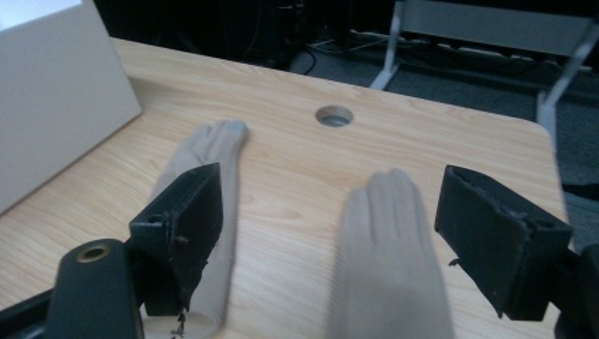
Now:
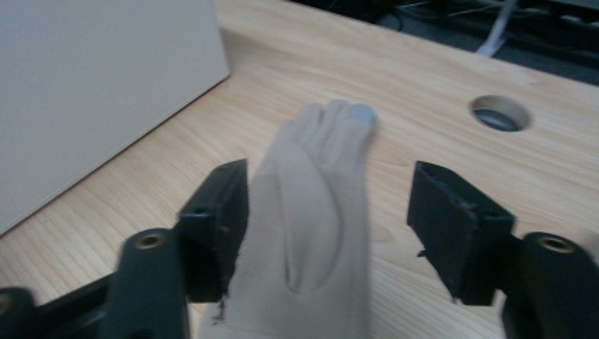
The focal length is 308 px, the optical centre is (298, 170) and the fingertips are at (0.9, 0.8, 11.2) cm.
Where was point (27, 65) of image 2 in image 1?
out of view
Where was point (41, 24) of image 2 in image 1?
out of view
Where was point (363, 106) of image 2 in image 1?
[238, 121]
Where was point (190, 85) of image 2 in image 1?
[109, 121]
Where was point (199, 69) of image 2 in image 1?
[116, 109]
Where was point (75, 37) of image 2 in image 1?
[13, 92]
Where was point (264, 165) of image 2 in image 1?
[166, 168]
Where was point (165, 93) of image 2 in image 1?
[89, 129]
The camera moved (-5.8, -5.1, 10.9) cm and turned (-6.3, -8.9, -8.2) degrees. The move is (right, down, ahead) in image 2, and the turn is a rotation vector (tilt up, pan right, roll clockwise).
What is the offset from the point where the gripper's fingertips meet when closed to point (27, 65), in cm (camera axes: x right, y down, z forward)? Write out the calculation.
Same point in image 1: out of view, so can't triangulate
Depth ≈ 18.0 cm
Right of the camera ≈ -16.0 cm
Down from the camera ≈ -6.2 cm
From the fingertips = (right, down, depth) - fingertips = (-16.0, -6.2, 18.0) - (0.9, 0.8, 11.2) = (-16.9, -7.0, 6.8) cm
Between the fingers? no
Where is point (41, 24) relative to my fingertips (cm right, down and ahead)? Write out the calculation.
Same point in image 1: out of view, so can't triangulate
Depth ≈ 17.7 cm
Right of the camera ≈ -14.9 cm
Down from the camera ≈ -8.5 cm
From the fingertips = (right, down, depth) - fingertips = (-14.9, -8.5, 17.7) - (0.9, 0.8, 11.2) = (-15.8, -9.3, 6.5) cm
Between the fingers? no
